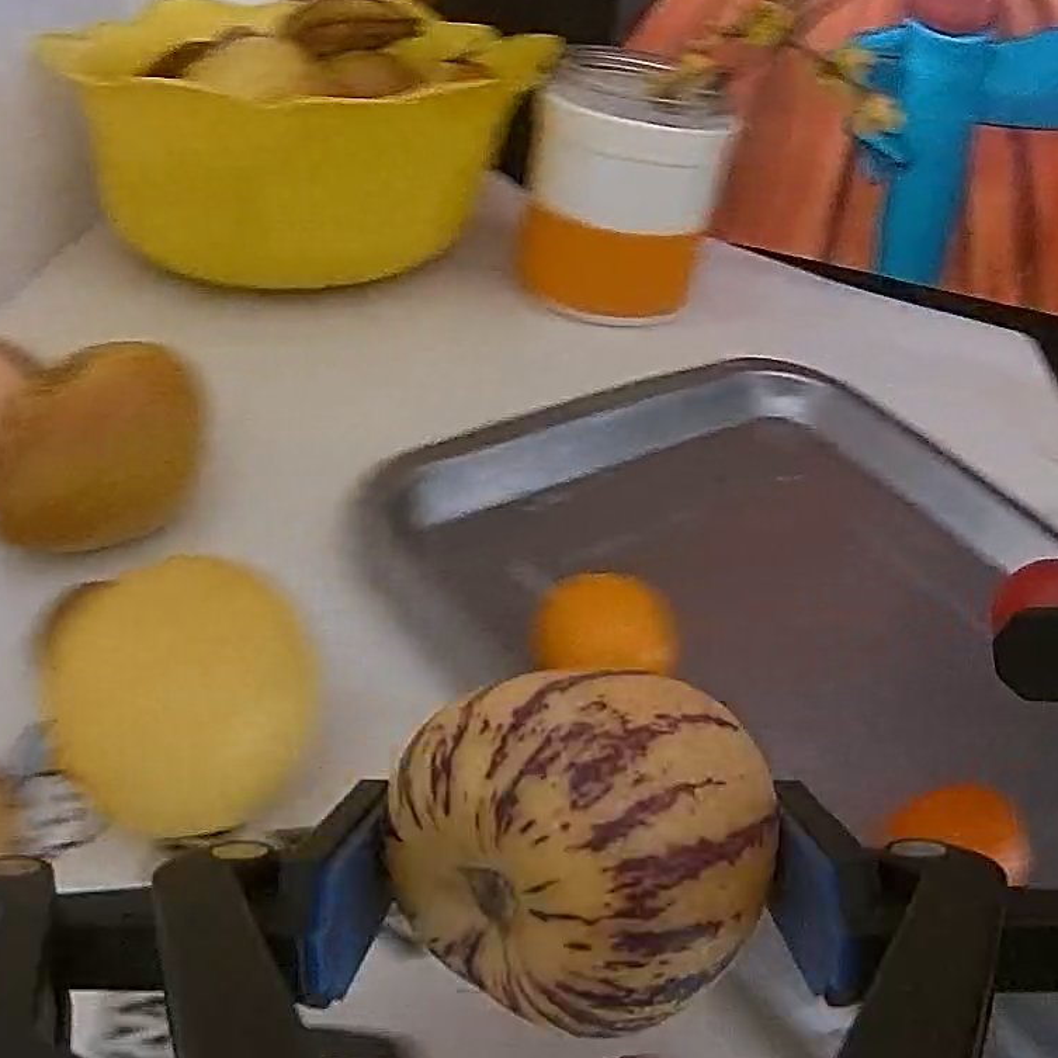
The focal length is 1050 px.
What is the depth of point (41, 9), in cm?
33.8
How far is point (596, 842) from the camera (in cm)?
11.7
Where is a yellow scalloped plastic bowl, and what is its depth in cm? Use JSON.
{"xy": [288, 196], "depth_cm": 34.5}
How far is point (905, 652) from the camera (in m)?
0.285
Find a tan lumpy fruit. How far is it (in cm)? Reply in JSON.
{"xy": [92, 447], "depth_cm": 24.0}
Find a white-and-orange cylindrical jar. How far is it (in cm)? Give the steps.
Position in the image: (621, 210)
Endpoints: (529, 165), (709, 213)
Size in the image = sqrt((709 - 529)**2 + (213 - 165)**2) = 186 px
Physical size ~ 7.5 cm
Depth = focal length * physical size / size in the image = 1050 * 7.5 / 186 = 42.3 cm
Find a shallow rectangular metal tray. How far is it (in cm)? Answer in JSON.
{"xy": [793, 478], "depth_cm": 34.6}
